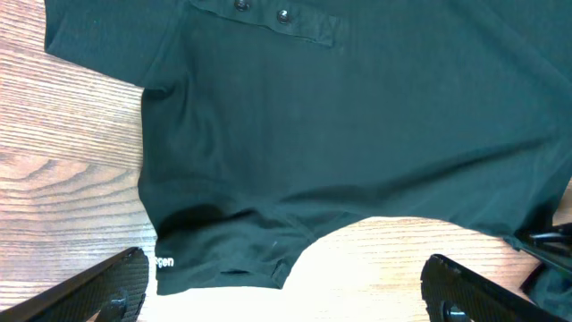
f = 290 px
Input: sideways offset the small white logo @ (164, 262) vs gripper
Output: 11.7 cm left
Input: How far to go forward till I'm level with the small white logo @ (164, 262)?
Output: Around 13.4 cm
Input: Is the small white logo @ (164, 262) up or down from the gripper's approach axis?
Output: Down
